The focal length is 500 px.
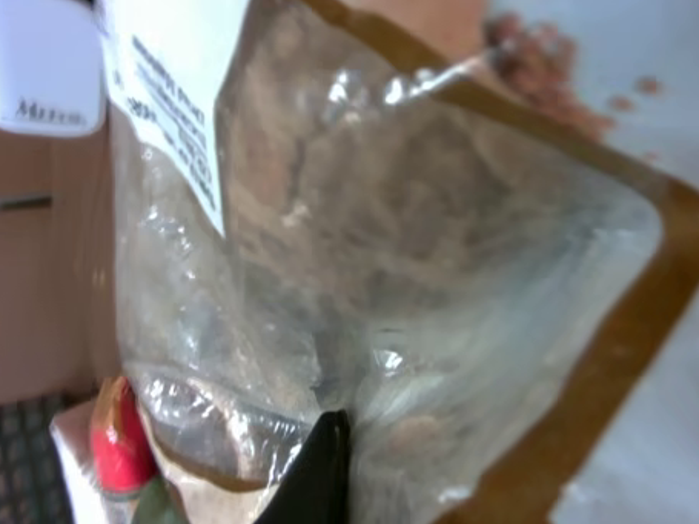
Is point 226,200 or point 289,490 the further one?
point 226,200

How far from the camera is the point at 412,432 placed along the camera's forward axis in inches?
3.69

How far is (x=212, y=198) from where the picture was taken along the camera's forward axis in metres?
0.161

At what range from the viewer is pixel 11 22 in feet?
0.716

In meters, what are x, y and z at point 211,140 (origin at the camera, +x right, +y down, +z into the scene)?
(-0.043, -0.038, 0.156)

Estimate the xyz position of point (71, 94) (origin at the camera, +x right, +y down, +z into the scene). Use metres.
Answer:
(-0.146, -0.088, 0.260)

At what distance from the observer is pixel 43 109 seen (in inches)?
10.39

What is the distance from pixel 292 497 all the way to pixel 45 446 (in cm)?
68.5

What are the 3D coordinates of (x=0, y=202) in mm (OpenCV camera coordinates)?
(-597, -103, 854)

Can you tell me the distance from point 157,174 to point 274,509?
0.562ft

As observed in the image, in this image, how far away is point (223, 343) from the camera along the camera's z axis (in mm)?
168

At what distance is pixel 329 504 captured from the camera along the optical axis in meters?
0.063

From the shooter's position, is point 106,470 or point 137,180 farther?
point 106,470

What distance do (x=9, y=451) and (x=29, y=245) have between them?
0.511 m

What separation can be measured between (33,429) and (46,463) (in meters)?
0.044

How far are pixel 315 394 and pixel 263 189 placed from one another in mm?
56

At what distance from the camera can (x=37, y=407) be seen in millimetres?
620

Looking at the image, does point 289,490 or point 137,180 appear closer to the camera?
point 289,490

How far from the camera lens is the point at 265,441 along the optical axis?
15.1 cm

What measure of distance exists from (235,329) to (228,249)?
26mm

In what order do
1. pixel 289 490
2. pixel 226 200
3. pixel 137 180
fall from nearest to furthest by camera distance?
1. pixel 289 490
2. pixel 226 200
3. pixel 137 180

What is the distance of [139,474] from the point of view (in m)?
0.324

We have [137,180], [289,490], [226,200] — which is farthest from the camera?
[137,180]
